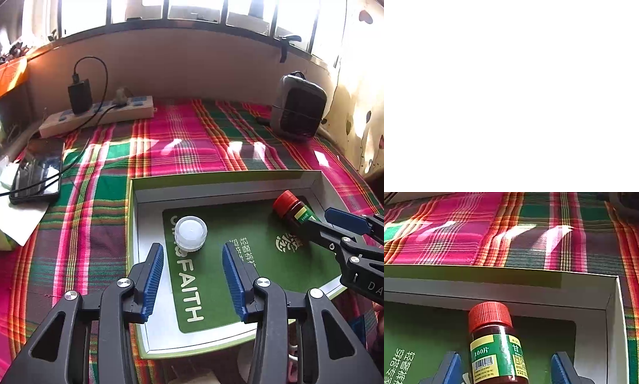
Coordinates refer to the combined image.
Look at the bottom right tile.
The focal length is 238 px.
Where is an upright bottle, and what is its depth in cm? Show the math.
Location: (498, 352)
Opposite edges: (470, 353), (522, 350)
Apparent size = sqrt((522 - 470)^2 + (353 - 350)^2) = 52 px
Real size ≈ 2.9 cm
Depth = focal length * real size / apparent size = 238 * 2.9 / 52 = 13.3 cm
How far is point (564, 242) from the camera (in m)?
0.23
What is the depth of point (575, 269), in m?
0.20
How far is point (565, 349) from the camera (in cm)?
15.3
